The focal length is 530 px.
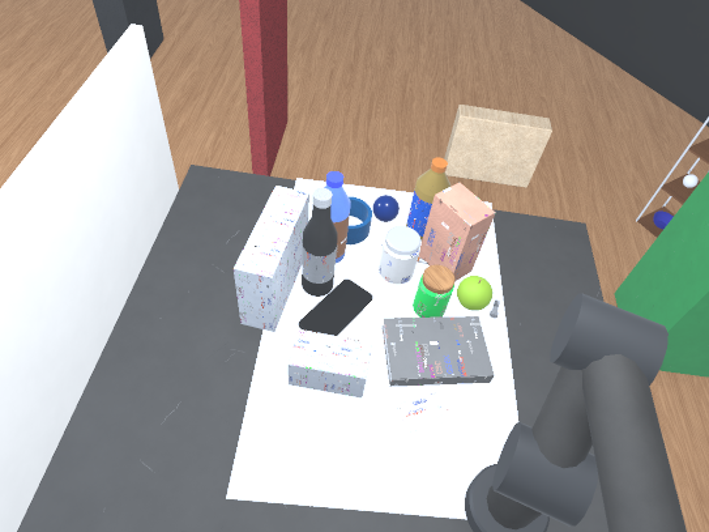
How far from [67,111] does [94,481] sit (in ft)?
1.76

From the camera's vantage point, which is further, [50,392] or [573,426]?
[50,392]

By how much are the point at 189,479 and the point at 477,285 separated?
57.5 cm

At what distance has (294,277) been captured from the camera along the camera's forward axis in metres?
1.00

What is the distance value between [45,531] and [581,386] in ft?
2.35

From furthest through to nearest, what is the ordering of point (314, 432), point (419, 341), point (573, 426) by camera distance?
point (419, 341) > point (314, 432) > point (573, 426)

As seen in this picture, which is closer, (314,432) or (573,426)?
(573,426)

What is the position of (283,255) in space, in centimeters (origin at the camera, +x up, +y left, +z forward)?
(1.7, 11.5, 87.3)

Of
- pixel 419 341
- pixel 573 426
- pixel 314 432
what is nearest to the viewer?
pixel 573 426

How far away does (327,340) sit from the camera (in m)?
0.86

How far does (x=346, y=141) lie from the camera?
258.7 cm

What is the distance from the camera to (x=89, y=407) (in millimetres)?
833

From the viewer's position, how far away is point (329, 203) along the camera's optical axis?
84.9cm

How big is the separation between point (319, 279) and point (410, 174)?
1.61m

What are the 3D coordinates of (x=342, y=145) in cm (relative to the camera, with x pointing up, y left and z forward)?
(57.4, 5.5, 256.4)

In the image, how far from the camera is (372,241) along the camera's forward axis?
1.11 metres

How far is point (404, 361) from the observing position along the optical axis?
90.1 cm

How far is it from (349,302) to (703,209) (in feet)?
4.26

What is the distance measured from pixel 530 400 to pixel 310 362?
389 mm

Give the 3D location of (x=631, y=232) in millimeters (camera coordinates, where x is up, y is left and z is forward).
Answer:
(155, -1256, 2365)

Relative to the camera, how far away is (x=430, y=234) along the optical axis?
3.374 feet

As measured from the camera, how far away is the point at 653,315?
1812 mm
